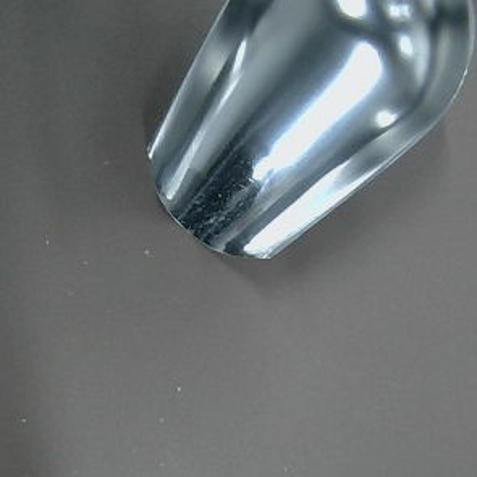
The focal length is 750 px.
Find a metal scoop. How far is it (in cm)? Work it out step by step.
Location: (317, 102)
Opposite edges: (214, 22), (406, 150)
Size in the image = √((406 - 214)² + (150 - 22)²) = 231 px
Actual size ≈ 9.5 cm
Depth = focal length × actual size / size in the image = 750 × 9.5 / 231 = 30.8 cm
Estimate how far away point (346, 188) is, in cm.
31.5
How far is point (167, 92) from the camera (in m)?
0.333
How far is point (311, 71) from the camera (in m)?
0.314
